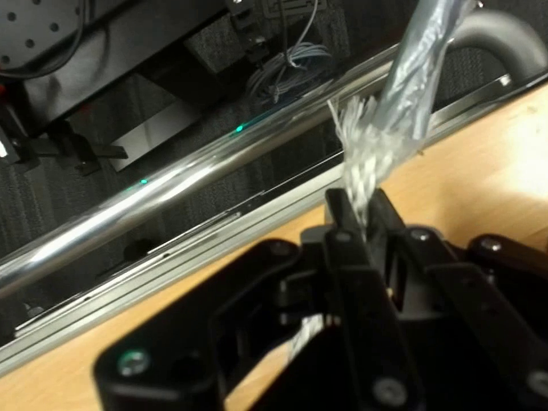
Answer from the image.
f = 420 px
Estimate the distance from the camera to the spot at pixel (2, 46).
Roughly 37.9 cm.

How much distance separates the camera from the spot at pixel (158, 99)?
It's about 109.3 cm away.

How much distance separates the camera from the spot at pixel (226, 53)?
Depth: 105.3 cm.

Is distance camera to the spot at pixel (354, 177) smaller than 30 cm?
yep

Any idea how far the spot at pixel (428, 205) is from the spot at pixel (226, 53)?
About 92.5 cm, straight-line.

From the camera, how far is the spot at pixel (506, 344)?
Close to 7.7 cm.

